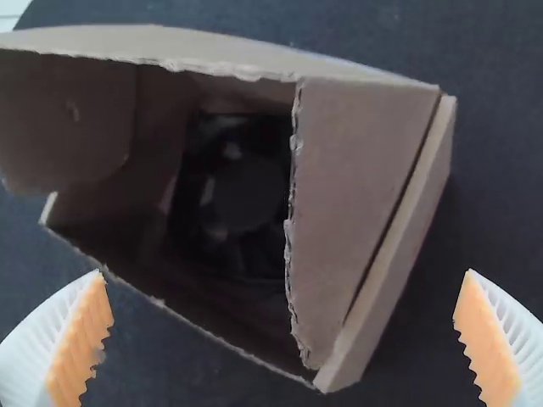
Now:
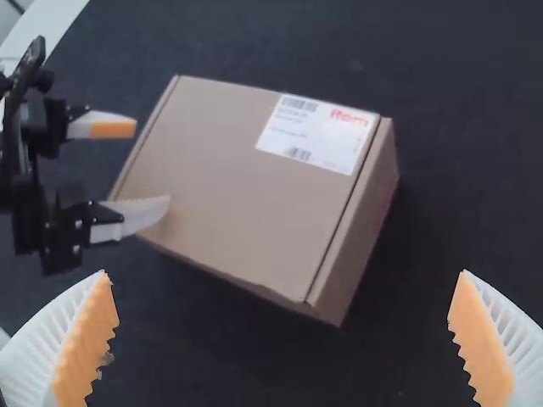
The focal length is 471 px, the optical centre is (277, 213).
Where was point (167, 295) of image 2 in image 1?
[137, 315]
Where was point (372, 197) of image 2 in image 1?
[418, 215]
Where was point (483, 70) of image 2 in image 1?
out of view
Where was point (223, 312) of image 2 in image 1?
[206, 344]
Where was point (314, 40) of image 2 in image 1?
out of view
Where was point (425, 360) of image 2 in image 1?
out of view
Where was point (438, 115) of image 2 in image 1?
[497, 91]
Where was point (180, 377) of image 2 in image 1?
out of view
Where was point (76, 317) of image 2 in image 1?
on the gripper
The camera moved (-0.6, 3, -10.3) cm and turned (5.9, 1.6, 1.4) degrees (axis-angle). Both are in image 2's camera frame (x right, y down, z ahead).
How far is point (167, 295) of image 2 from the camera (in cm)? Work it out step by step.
In image 1: (137, 315)
Lens distortion: too large to triangulate
Depth by eye ≈ 38.3 cm
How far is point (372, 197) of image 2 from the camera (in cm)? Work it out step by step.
In image 1: (418, 215)
Lens distortion: too large to triangulate
Depth by eye ≈ 29.3 cm
